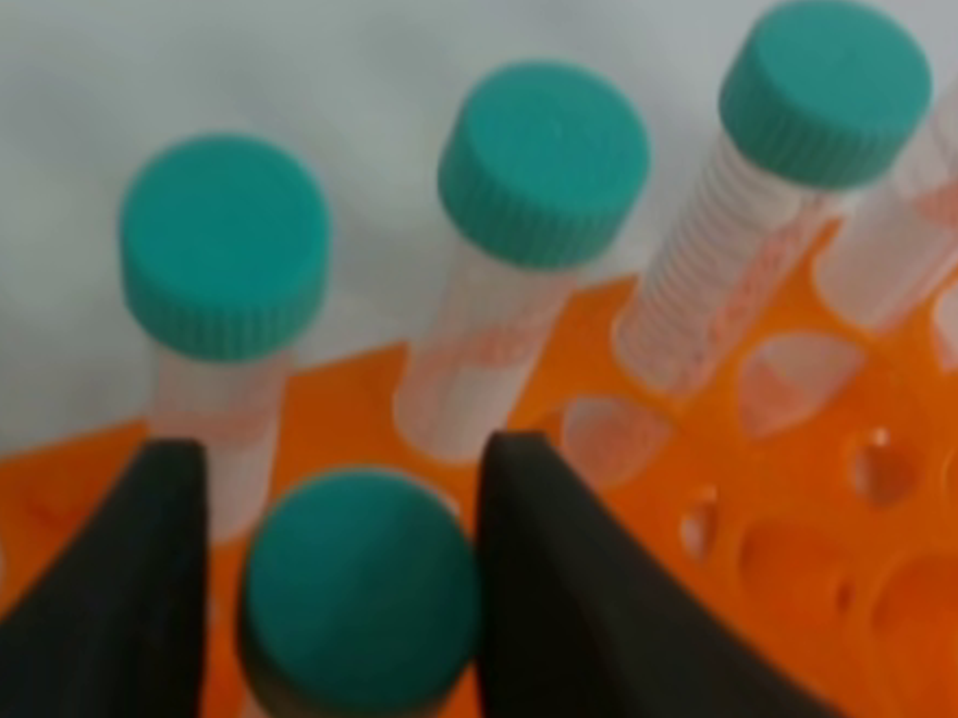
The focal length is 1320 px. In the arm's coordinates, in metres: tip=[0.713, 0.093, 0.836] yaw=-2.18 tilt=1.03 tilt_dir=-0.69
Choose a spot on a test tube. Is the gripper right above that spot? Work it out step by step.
Test tube: at (360, 590)
Where the gripper would land: (346, 532)
Error right in the picture ≈ -0.002 m
Error up in the picture ≈ -0.011 m
Picture right, in the arm's axes = (cos(yaw), sin(yaw)) = (cos(-2.18), sin(-2.18)) = (-0.572, -0.820)
Picture up, in the arm's axes = (-sin(yaw), cos(yaw)) = (0.820, -0.572)
Move = error right * picture right + error up * picture up = -0.002 * (-0.572, -0.820) + (-0.011) * (0.820, -0.572) = (-0.008, 0.008) m
Goal = tip + move = (0.713, 0.093) + (-0.008, 0.008) = (0.705, 0.101) m
Distance to move = sqrt((-0.008)^2 + 0.008^2) = 0.011 m
Lined up (within 0.02 m)? 0.011 < 0.02, so yes
